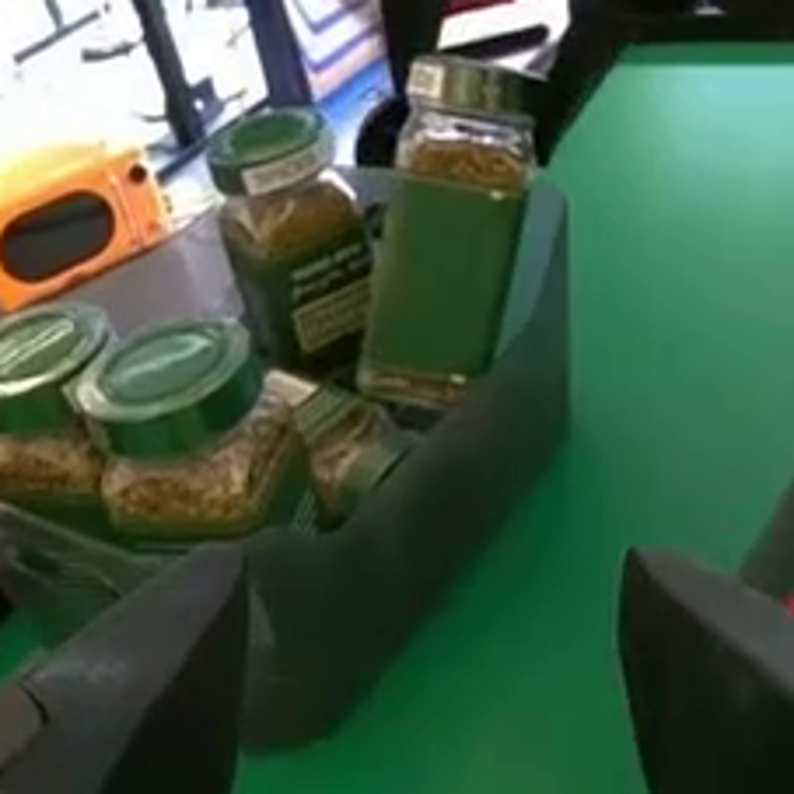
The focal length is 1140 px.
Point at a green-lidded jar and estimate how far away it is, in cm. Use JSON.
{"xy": [292, 218], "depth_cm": 38.6}
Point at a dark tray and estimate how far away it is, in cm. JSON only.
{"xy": [351, 582], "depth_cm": 31.4}
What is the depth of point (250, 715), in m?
0.31
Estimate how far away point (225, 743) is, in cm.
8.5
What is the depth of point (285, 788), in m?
0.31
